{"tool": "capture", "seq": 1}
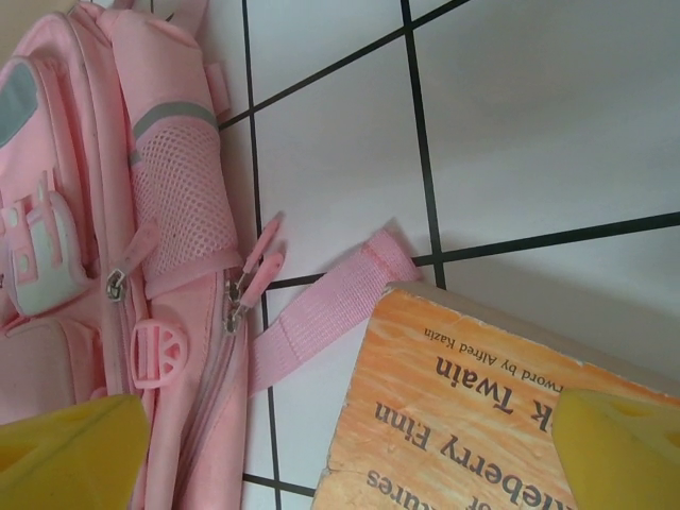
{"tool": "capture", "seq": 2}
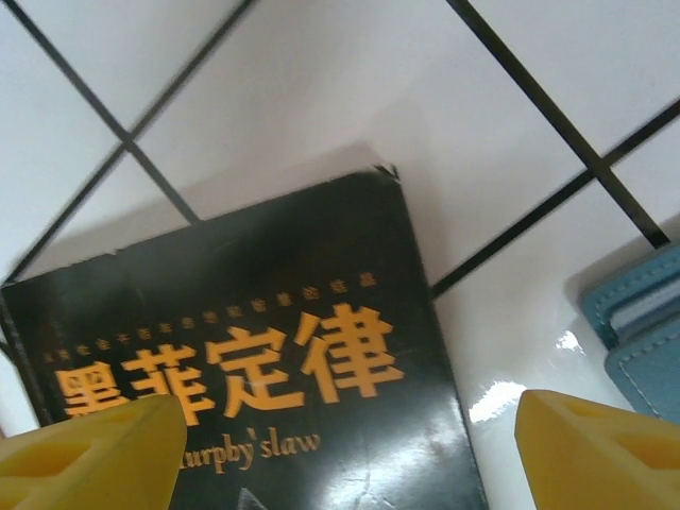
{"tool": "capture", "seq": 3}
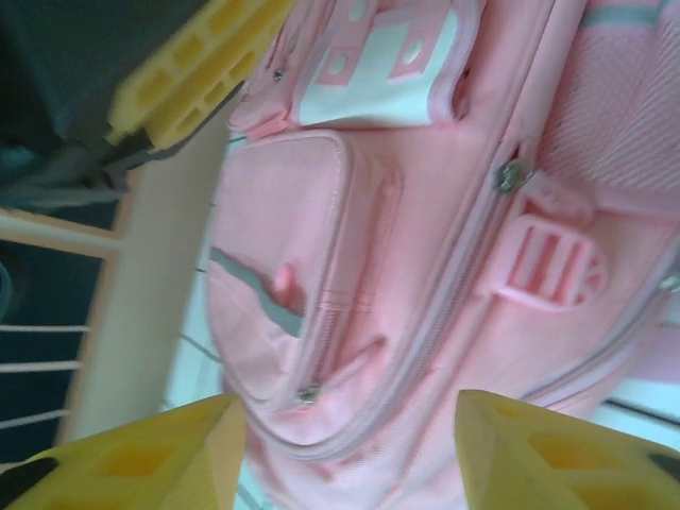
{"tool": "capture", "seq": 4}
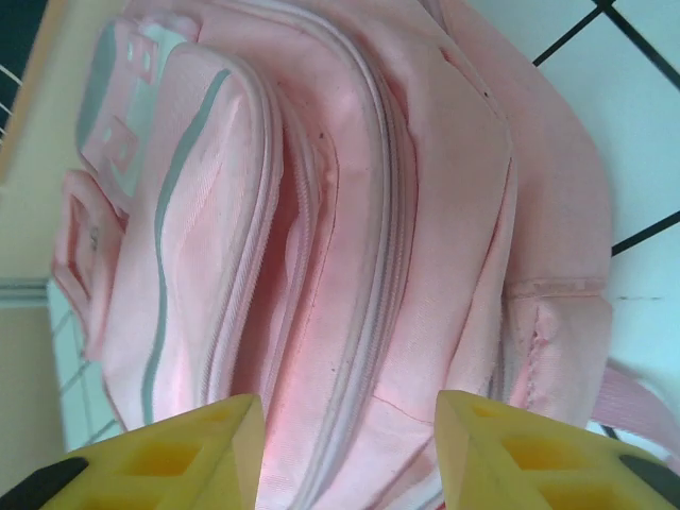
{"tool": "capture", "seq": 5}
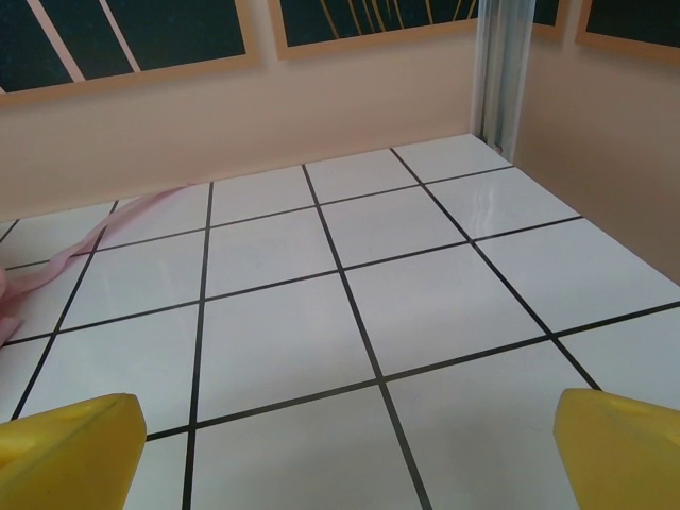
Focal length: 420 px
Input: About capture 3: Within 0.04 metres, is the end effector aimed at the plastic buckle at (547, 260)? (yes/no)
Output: no
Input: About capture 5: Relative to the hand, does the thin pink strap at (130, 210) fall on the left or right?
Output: left
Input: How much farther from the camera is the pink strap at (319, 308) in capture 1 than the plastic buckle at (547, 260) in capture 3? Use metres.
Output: 0.043 metres
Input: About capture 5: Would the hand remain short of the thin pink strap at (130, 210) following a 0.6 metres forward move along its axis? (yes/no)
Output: no
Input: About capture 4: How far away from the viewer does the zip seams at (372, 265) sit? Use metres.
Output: 0.137 metres
